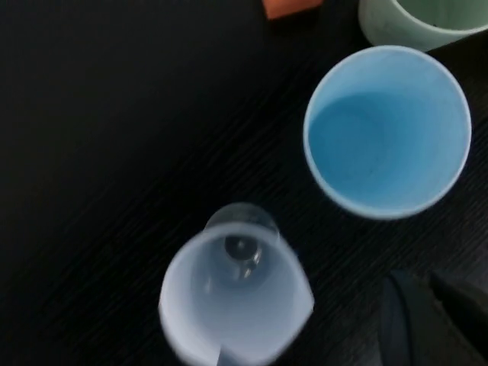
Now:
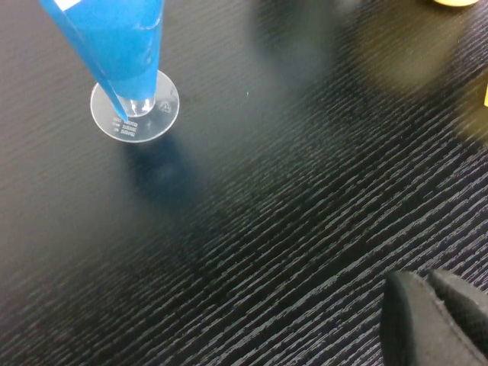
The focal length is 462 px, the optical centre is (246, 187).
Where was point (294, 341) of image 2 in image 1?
out of view
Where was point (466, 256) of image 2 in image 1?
out of view
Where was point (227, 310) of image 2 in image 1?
on the gripper
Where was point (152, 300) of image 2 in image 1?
out of view
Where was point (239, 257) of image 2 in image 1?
out of view
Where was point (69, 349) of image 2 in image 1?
out of view
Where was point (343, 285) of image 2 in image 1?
out of view
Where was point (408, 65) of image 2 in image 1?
out of view
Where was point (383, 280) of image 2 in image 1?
out of view
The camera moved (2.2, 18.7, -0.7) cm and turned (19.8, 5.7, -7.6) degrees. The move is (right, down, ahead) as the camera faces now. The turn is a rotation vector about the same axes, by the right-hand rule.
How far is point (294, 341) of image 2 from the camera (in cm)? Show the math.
In image 1: out of view, so can't triangulate
Depth by eye ≈ 24.1 cm
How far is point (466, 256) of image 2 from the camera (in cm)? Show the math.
In image 1: out of view, so can't triangulate
Depth by eye ≈ 26.6 cm
